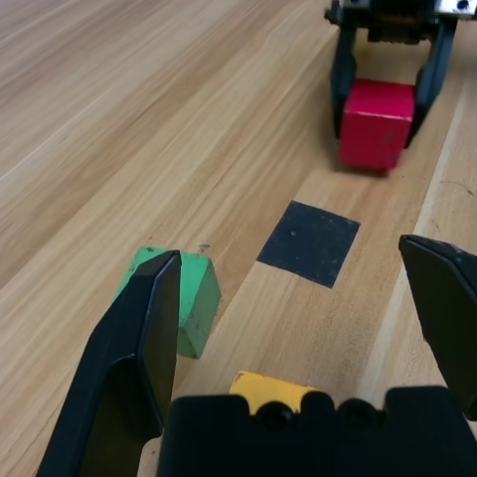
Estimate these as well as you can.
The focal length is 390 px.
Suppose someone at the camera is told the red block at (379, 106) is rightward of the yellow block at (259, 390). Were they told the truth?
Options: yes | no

yes

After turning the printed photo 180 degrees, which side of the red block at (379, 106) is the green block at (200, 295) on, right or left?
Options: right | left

right

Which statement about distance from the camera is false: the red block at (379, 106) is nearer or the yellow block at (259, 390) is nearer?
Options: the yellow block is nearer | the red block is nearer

the red block is nearer

